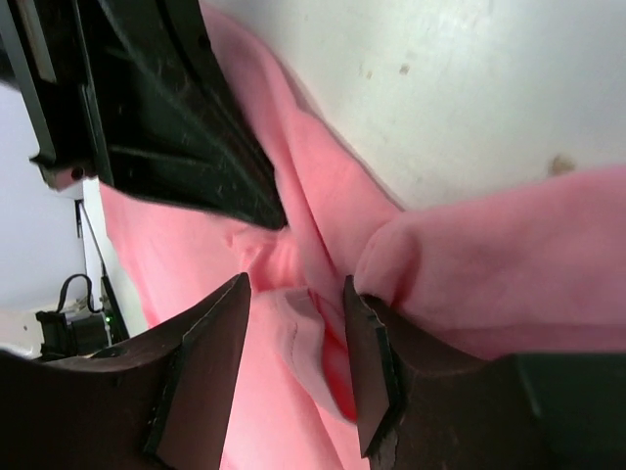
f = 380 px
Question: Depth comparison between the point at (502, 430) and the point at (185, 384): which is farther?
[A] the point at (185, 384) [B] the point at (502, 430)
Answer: [A] the point at (185, 384)

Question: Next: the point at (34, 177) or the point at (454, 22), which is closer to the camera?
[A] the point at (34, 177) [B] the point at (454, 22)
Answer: [B] the point at (454, 22)

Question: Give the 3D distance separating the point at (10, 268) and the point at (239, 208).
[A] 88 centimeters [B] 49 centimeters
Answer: [A] 88 centimeters

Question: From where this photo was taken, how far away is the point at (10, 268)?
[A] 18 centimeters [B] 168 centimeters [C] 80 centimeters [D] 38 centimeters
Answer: [C] 80 centimeters

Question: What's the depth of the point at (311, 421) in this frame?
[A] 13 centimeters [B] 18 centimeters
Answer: [B] 18 centimeters

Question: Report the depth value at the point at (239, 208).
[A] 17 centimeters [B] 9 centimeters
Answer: [A] 17 centimeters

